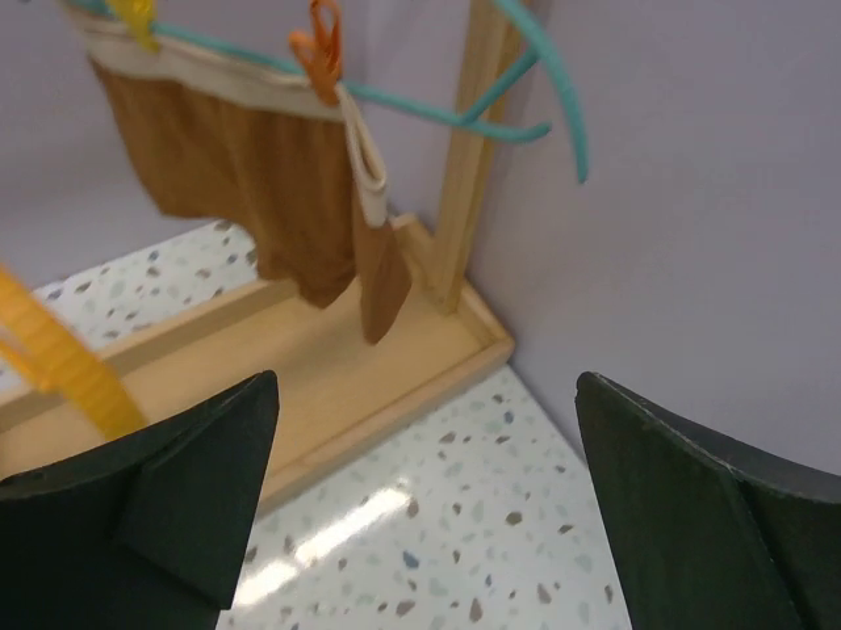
Question: How far is the brown cloth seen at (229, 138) from the end effector fingertips? Use cm. No need to be exact. Answer in JSON.
Answer: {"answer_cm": 30}

Question: The orange clothespin seen at (317, 51) closer than 45 centimeters to the fingertips? Answer in JSON.
Answer: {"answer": true}

